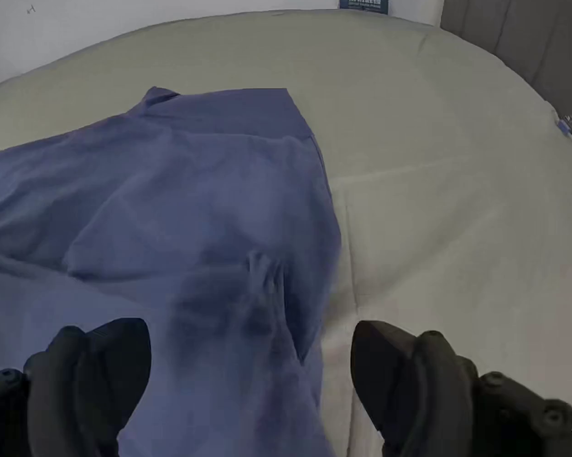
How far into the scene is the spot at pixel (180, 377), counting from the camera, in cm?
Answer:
It's about 15.6 cm away.
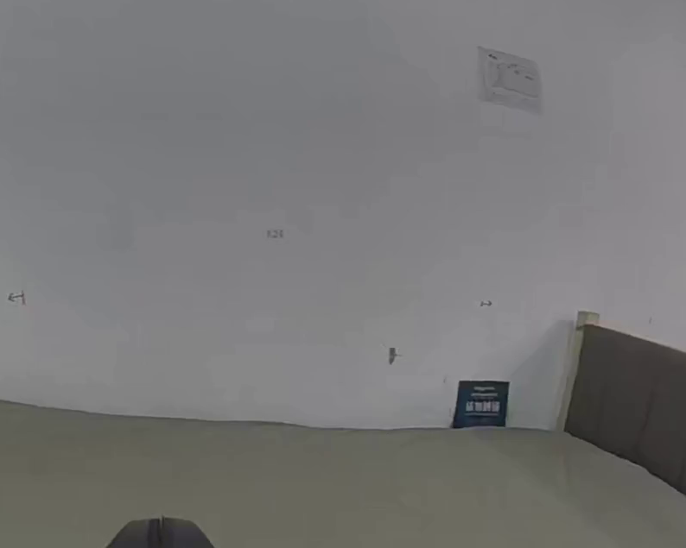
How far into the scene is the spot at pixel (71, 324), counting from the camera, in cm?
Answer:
It's about 105.2 cm away.
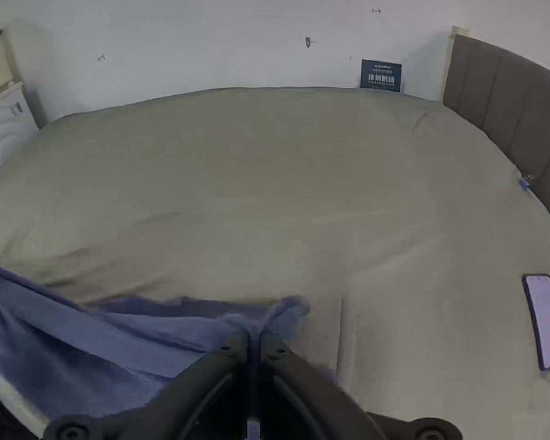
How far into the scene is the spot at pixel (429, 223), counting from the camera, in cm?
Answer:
It's about 36.0 cm away.
